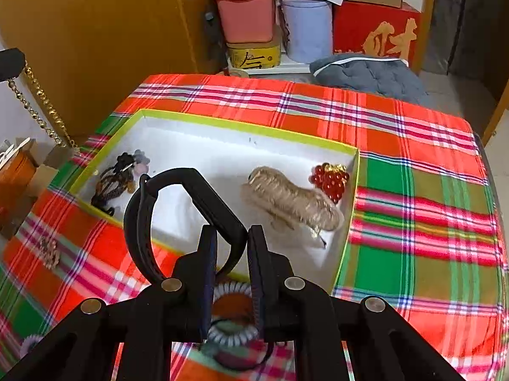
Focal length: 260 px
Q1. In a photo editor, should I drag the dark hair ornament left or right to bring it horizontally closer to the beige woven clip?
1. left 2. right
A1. 2

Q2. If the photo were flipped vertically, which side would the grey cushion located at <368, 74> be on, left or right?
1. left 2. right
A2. 2

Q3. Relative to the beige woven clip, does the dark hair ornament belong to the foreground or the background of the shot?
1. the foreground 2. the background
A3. 2

